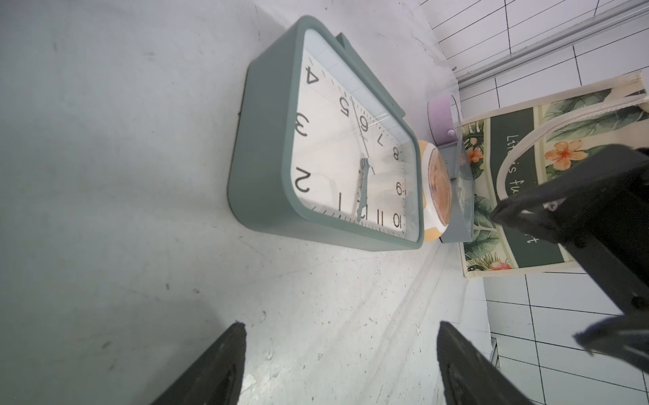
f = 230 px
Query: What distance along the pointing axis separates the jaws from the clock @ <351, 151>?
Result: roughly 72 millimeters
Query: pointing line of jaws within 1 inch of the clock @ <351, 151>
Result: no
